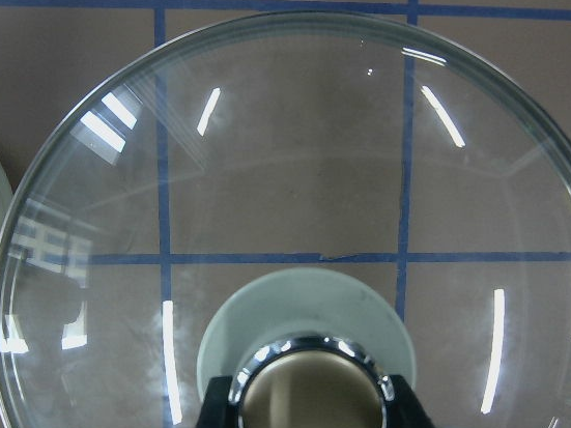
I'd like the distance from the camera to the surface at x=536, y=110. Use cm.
around 19.2 cm
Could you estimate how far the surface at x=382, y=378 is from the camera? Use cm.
around 13.8 cm
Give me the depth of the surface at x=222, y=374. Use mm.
around 153 mm
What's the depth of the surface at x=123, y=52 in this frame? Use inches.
around 17.3 in
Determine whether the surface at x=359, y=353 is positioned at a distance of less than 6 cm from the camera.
no
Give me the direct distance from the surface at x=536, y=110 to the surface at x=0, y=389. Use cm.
around 23.5 cm
